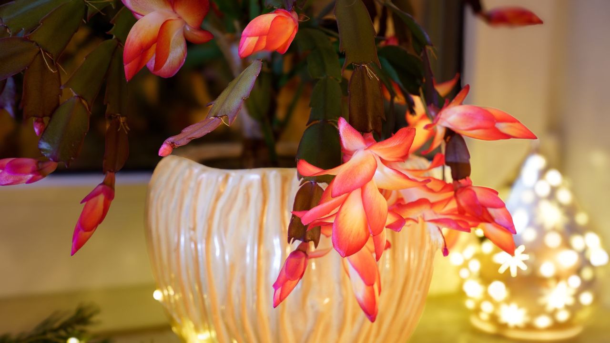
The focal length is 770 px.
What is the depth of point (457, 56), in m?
0.799
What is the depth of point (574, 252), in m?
0.639
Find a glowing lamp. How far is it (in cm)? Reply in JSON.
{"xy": [535, 264], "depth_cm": 63.3}
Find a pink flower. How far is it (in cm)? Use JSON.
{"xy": [360, 186], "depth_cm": 35.8}
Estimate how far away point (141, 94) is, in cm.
74.5
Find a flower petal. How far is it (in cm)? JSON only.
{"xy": [350, 226], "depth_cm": 36.3}
